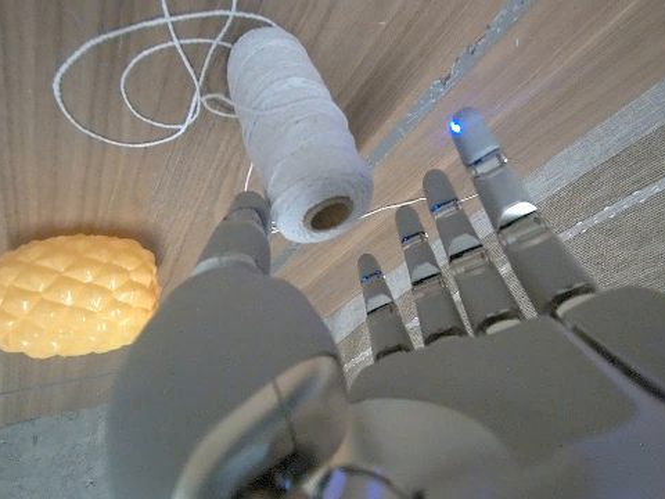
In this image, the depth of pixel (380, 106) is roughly 236 mm.
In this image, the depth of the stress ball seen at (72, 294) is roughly 219 mm.
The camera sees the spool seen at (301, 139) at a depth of 135 mm.
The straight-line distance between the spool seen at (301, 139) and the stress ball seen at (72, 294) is 196 mm.
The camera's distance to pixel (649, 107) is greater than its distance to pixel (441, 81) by 89 mm.
